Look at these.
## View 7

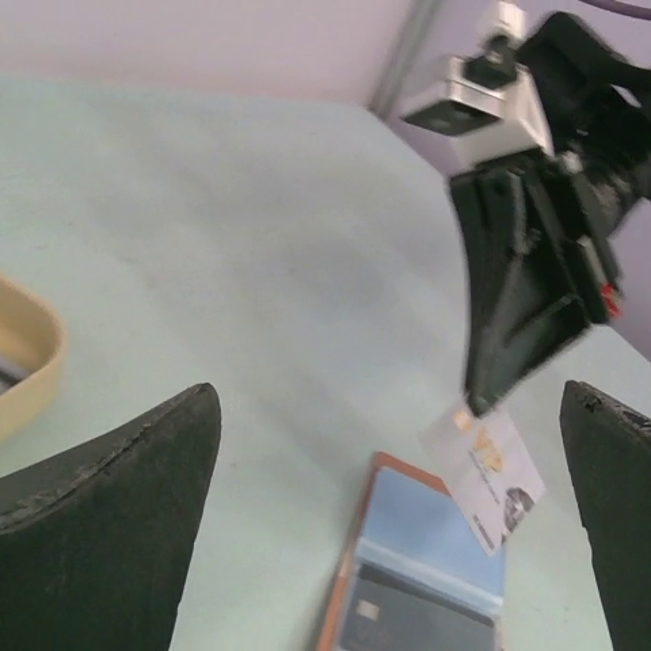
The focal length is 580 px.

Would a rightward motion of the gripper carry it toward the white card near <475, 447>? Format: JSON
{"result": true}

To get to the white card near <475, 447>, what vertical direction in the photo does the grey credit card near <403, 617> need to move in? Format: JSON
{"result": "up"}

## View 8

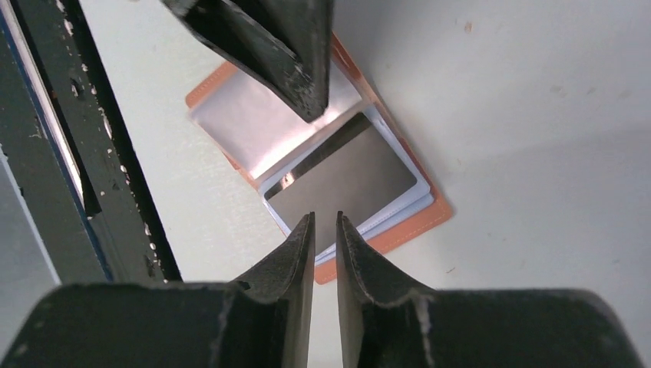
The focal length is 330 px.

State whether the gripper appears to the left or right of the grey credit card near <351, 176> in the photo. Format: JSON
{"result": "left"}

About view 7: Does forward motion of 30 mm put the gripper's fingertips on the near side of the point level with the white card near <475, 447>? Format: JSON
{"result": true}

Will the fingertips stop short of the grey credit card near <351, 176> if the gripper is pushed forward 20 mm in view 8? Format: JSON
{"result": true}

